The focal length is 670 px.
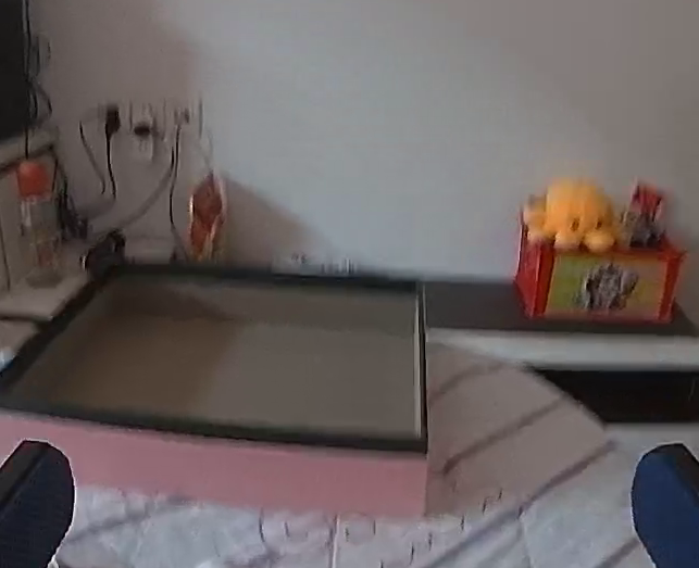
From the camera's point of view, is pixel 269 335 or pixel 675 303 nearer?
pixel 269 335

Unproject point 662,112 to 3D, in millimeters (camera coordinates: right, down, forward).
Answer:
(720, -389, 1387)

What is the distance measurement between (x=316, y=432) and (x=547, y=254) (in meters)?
1.033

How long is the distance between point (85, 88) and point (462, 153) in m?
0.890

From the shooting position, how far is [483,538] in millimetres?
360

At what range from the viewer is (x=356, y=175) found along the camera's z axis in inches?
58.60

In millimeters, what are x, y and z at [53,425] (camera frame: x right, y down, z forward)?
(-179, 87, 373)

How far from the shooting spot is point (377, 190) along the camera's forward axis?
1.499 m

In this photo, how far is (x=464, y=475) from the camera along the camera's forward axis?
1.357ft

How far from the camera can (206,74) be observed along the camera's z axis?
142.3 cm

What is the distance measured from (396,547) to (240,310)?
0.965 ft

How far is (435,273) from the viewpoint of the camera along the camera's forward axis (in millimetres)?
1560

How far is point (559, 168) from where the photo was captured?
1453 mm

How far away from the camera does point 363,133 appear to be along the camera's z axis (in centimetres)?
145.3

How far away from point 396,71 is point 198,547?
1228mm

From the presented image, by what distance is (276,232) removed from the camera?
1.551 meters

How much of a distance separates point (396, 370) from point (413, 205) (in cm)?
100.9

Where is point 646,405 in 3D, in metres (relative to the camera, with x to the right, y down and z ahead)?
(0.598, 0.249, 1.248)

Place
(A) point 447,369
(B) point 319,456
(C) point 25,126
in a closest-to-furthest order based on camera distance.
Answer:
(B) point 319,456 → (A) point 447,369 → (C) point 25,126

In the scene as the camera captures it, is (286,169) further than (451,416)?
Yes

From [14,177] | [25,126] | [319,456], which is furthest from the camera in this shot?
[25,126]

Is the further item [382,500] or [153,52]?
[153,52]

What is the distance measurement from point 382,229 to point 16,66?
923 millimetres
